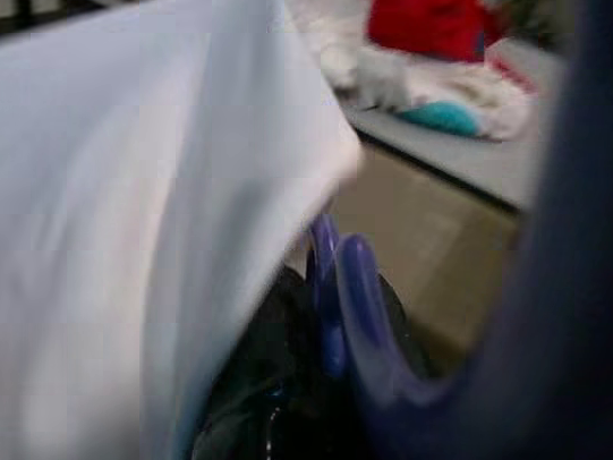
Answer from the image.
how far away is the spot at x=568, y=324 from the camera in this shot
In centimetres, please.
Close to 4.9 centimetres.
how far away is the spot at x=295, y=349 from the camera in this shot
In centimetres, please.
Close to 6.1 centimetres.
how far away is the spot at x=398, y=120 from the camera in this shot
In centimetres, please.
Close to 51.5 centimetres.
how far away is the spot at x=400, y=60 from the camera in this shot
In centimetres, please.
Close to 50.2 centimetres.
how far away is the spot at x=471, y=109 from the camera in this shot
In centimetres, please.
Close to 52.4 centimetres.
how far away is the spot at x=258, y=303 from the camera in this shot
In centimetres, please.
Close to 6.7 centimetres.
